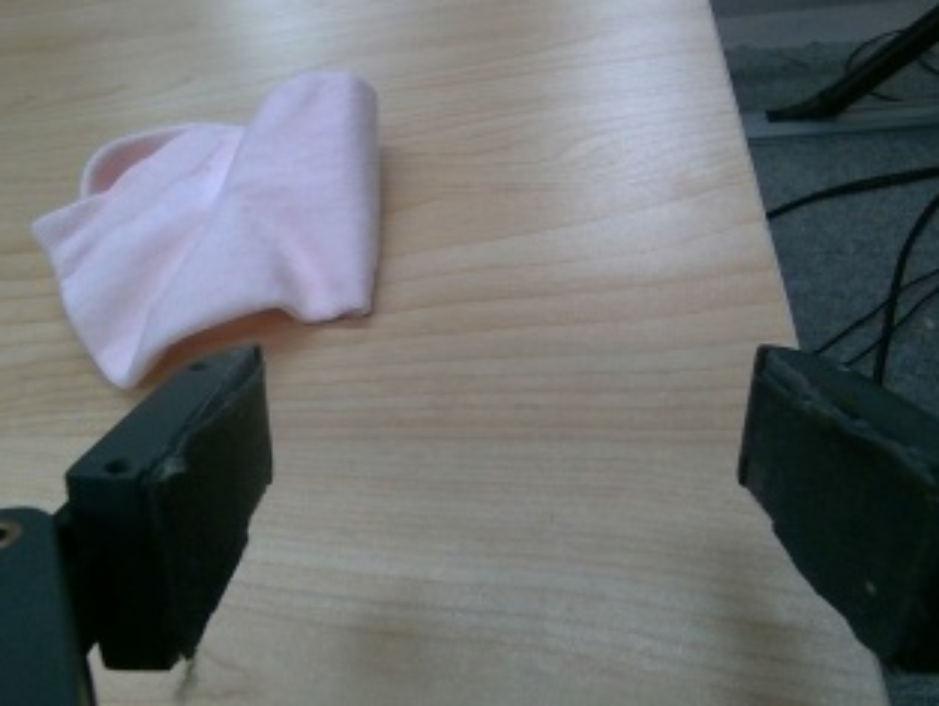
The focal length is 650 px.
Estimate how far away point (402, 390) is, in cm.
15.1
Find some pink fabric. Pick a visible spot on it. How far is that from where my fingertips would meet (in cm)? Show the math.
Where the fingertips would meet: pixel (504, 384), depth: about 11.2 cm
Pink fabric: pixel (219, 228), depth: about 17.5 cm
Ahead = object depth - fingertip depth = 17.5 - 11.2 = 6.3 cm
Right of the fingertips: about -7.2 cm
Down from the fingertips: about -3.8 cm
Total distance = sqrt(ahead^2 + right^2 + down^2) = sqrt(6.3^2 + (-7.2)^2 + (-3.8)^2) = 10.3 cm
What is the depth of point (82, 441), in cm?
15.8
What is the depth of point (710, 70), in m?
0.216
